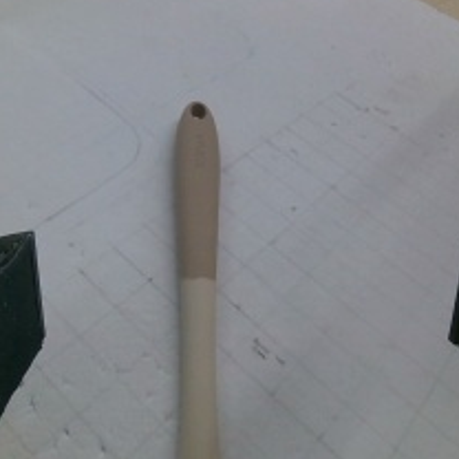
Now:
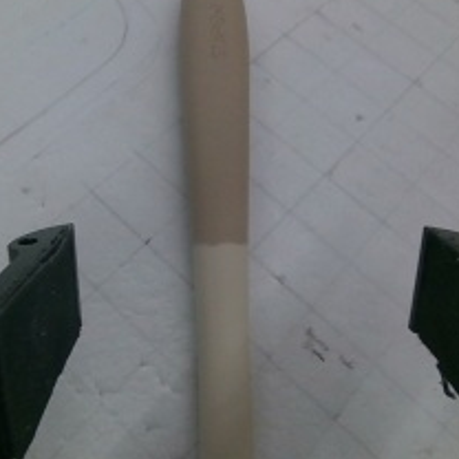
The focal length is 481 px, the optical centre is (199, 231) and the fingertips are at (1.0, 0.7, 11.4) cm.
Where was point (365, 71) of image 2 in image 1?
[298, 179]
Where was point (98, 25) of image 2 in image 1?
[121, 144]
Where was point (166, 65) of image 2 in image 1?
[165, 170]
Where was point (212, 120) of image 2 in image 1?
[195, 204]
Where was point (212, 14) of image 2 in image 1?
[196, 140]
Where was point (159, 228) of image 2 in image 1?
[158, 272]
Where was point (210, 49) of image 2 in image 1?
[194, 161]
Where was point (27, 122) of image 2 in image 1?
[73, 202]
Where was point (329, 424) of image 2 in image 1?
[268, 399]
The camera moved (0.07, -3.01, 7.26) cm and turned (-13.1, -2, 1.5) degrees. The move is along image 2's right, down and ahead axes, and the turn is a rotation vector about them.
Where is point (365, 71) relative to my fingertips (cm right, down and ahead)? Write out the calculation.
Same point in image 1: (298, 179)
Lens distortion: small
With the camera's turn undone = (298, 179) rotated by (13.1, 2, -1.5) degrees = (319, 59)
Shift in x = 319 - 365 = -46 px
Pixels from centre = 319 - 199 = 120 px
Depth = (focal length · move right - pixels from centre · move ahead) / shift = (481 · 0.07 - 120 · 7.26) / (-46) = (33.67 - 871.2) / (-46) = -837.53 / (-46) = 18.2 cm
Right of the camera = (x - centre x) · depth / focal length = (365 - 199) · 18.2 / 481 = 6.3 cm
Down from the camera = (y - centre y) · depth / focal length = (71 - 231) · 18.2 / 481 = -6.1 cm
Offset = (right, down, depth) - fingertips = (6.3, -6.1, 18.2) - (1.0, 0.7, 11.4) = (5.3, -6.8, 6.8) cm
If I closed now, would that point be between the fingertips? no
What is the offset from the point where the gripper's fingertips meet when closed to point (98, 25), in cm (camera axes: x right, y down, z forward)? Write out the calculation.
Same point in image 1: (121, 144)
Lens distortion: small
With the camera's turn undone = (121, 144) rotated by (13.1, 2, -1.5) degrees = (129, 26)
Shift in x = 129 - 98 = 31 px
Pixels from centre = 129 - 199 = -70 px
Depth = (focal length · move right - pixels from centre · move ahead) / shift = (481 · 0.07 - (-70) · 7.26) / 31 = (33.67 - (-508.2)) / 31 = 541.87 / 31 = 17.5 cm
Right of the camera = (x - centre x) · depth / focal length = (98 - 199) · 17.5 / 481 = -3.7 cm
Down from the camera = (y - centre y) · depth / focal length = (25 - 231) · 17.5 / 481 = -7.5 cm
Offset = (right, down, depth) - fingertips = (-3.7, -7.5, 17.5) - (1.0, 0.7, 11.4) = (-4.7, -8.2, 6.1) cm
If I closed now, would that point be between the fingertips? no
